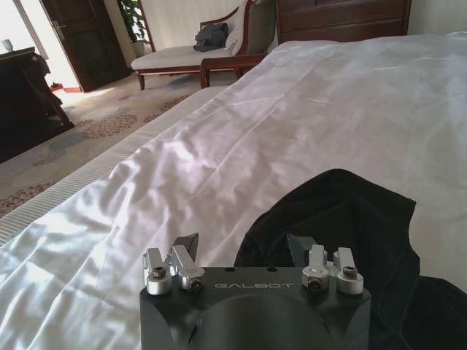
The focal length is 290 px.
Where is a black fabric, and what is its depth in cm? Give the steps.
Position in the image: (211, 38)
Opposite edges: (208, 25), (212, 50)
Size in the image = √((212 - 208)² + (50 - 25)²) = 25 px
Actual size ≈ 28.6 cm
Distance = focal length · actual size / size in the image = 290 · 28.6 / 25 = 331.8 cm
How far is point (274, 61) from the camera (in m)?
1.23
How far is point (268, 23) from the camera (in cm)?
306.7
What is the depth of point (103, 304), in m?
0.35
